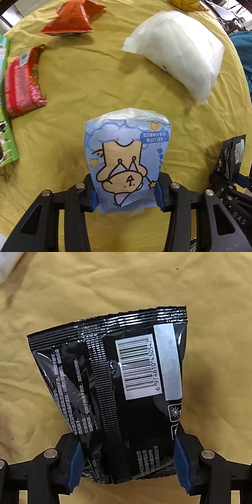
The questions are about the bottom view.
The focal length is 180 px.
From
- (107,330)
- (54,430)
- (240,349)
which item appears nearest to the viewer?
(107,330)

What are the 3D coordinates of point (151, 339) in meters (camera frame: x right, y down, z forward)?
(0.010, -0.015, 0.071)

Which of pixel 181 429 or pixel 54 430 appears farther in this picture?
pixel 54 430

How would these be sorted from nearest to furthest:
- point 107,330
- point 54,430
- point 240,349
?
point 107,330
point 240,349
point 54,430

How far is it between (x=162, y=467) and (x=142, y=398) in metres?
0.05

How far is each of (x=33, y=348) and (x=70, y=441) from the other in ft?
0.16

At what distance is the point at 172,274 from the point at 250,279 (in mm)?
50

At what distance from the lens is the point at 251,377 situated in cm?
9.4

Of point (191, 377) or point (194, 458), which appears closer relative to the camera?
point (194, 458)

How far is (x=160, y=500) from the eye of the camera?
12.5 cm

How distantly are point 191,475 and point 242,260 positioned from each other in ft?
0.39

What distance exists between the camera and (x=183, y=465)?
73mm

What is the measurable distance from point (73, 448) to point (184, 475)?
0.05m

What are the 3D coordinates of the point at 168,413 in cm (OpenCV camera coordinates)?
(1.9, 1.6, 8.2)

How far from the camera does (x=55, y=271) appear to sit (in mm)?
93

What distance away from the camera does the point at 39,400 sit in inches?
4.51

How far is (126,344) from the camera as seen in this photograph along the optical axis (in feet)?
0.24

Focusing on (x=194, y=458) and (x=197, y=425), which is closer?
(x=194, y=458)

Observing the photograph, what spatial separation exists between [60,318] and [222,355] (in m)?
0.10

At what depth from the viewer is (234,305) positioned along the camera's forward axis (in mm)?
85

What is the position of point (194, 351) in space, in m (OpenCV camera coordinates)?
(0.037, -0.014, 0.094)

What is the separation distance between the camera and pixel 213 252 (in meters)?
0.08

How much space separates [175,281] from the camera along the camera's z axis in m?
0.09
